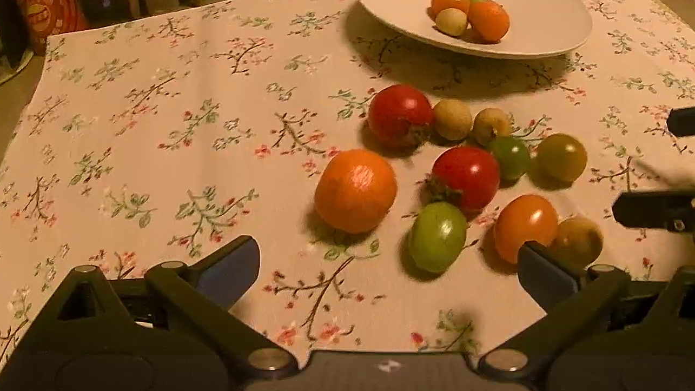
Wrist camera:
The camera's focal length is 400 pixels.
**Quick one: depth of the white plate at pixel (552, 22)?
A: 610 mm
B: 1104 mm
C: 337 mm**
C

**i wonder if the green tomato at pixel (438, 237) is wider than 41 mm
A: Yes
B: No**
B

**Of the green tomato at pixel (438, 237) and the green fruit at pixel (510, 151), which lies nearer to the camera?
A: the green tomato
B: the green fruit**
A

